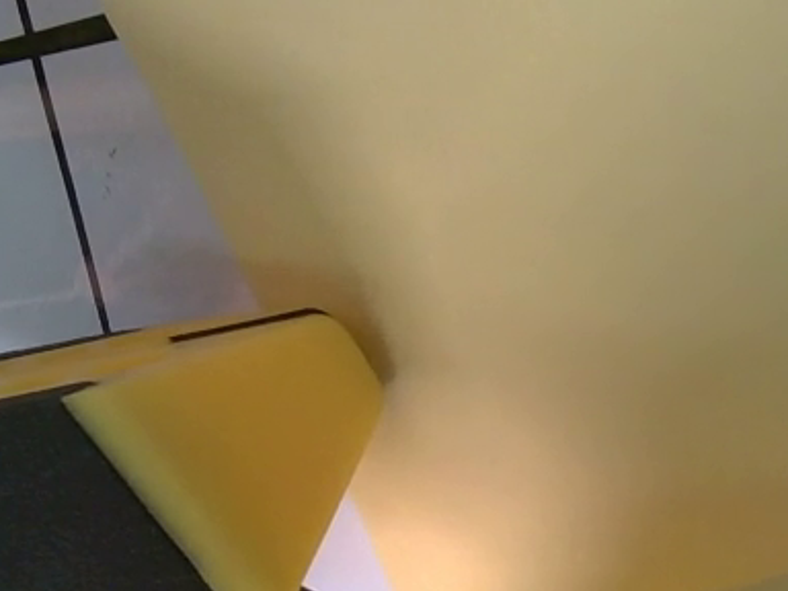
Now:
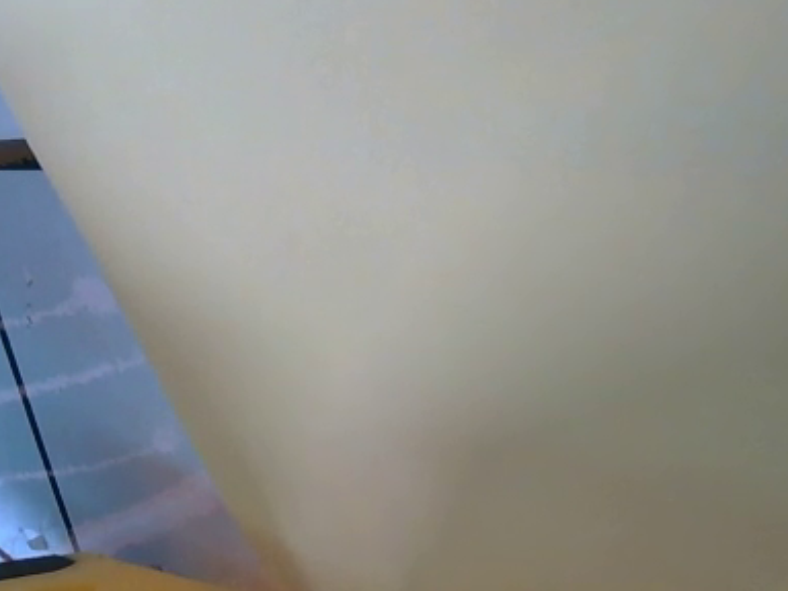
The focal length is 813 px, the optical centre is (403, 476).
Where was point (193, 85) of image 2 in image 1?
out of view
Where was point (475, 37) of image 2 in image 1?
out of view
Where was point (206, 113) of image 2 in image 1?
out of view
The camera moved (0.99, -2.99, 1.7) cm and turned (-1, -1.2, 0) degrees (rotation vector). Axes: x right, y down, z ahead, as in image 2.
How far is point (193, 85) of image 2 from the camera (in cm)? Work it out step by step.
Match in image 1: out of view, so can't triangulate
Depth ≈ 7.7 cm
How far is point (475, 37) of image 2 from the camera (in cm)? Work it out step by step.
Match in image 1: out of view, so can't triangulate
Depth ≈ 5.4 cm
